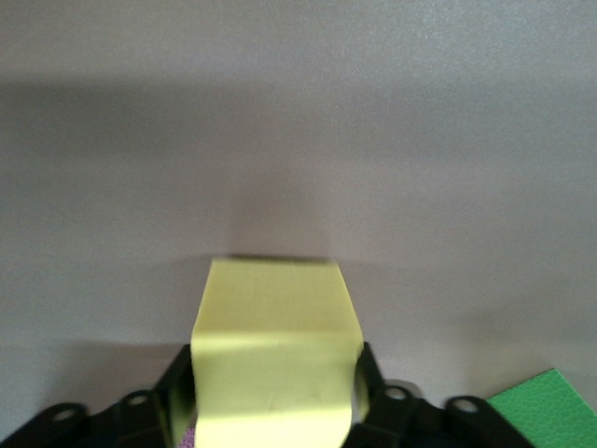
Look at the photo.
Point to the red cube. I'd need a view that shows the red cube, and this one doesn't.
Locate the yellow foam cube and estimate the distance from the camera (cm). (275,317), 13.9cm
